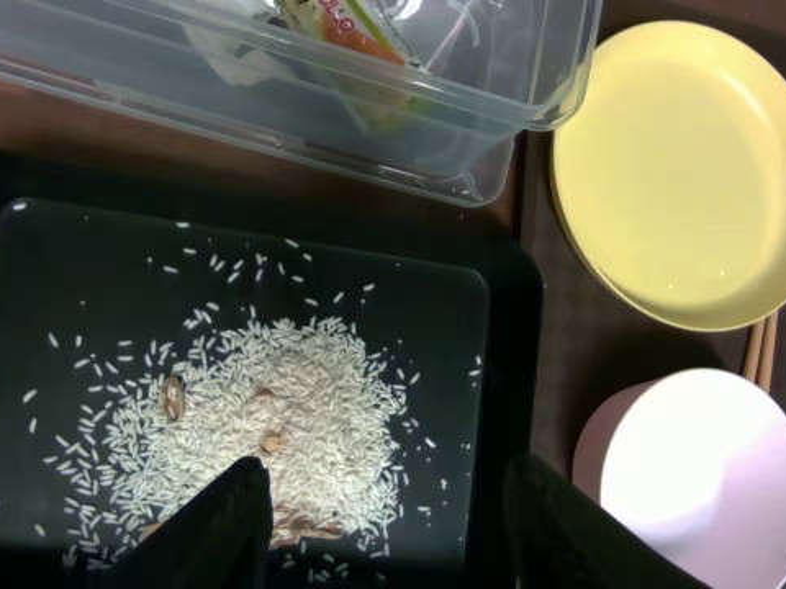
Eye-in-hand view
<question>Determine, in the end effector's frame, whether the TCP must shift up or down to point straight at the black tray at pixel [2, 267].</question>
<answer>In the gripper's own frame, the vertical direction toward the black tray at pixel [2, 267] is down.</answer>
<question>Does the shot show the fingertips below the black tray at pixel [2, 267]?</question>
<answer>Yes.</answer>
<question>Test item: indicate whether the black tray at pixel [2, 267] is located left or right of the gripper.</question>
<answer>Hmm, left.</answer>
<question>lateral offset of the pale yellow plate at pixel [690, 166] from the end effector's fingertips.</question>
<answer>My estimate is 191 millimetres to the right.</answer>
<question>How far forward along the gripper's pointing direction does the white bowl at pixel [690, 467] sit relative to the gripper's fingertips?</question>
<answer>Around 157 millimetres to go.</answer>
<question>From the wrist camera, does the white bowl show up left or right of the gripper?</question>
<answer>Right, judging by the image.</answer>
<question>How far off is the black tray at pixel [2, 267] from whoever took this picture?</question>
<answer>Close to 244 millimetres.</answer>
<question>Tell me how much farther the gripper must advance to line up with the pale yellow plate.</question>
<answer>Looks like 259 millimetres.</answer>
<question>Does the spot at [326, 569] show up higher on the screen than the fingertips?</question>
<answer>No.</answer>
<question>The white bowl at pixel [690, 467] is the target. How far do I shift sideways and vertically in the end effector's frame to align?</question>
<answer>Shift 176 millimetres to the right and 148 millimetres down.</answer>
